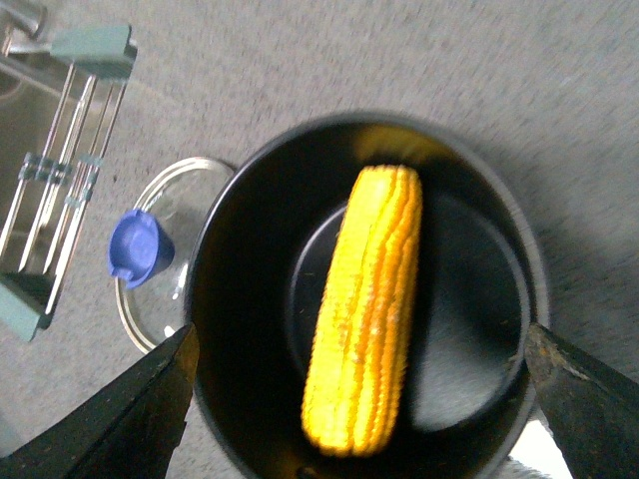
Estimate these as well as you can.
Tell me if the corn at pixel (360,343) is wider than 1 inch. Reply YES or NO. YES
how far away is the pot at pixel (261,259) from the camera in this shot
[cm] Roughly 24.0 centimeters from the viewpoint.
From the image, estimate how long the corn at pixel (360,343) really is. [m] around 0.149 meters
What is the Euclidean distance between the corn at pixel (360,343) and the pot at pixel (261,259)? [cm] Roughly 8.0 centimeters.
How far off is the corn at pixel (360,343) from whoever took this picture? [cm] I'd estimate 19.9 centimeters.
